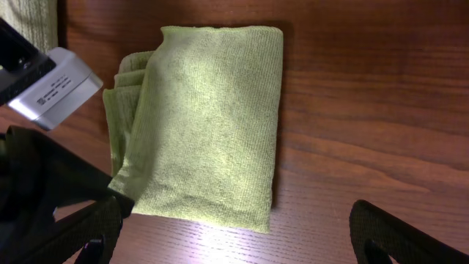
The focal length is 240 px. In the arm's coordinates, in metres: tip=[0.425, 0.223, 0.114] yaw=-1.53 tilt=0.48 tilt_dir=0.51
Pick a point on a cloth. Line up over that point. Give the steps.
Cloth: at (191, 102)
Spot straight below the gripper: (259, 175)
Offset right in the picture ≈ -0.060 m
Offset up in the picture ≈ 0.058 m
Picture right, in the arm's axes = (cos(yaw), sin(yaw)) = (cos(-1.53), sin(-1.53)) = (0.041, -0.999)
Picture up, in the arm's axes = (-sin(yaw), cos(yaw)) = (0.999, 0.041)
Move = offset right × picture right + offset up × picture up = -0.060 × (0.041, -0.999) + 0.058 × (0.999, 0.041) = (0.055, 0.062) m
Target = tip + move = (0.425, 0.223) + (0.055, 0.062) = (0.480, 0.285) m
Length of the move = √(0.055² + 0.062²) = 0.083 m
Lined up to begin with (within 0.02 m)? 0.083 ≥ 0.02, so no
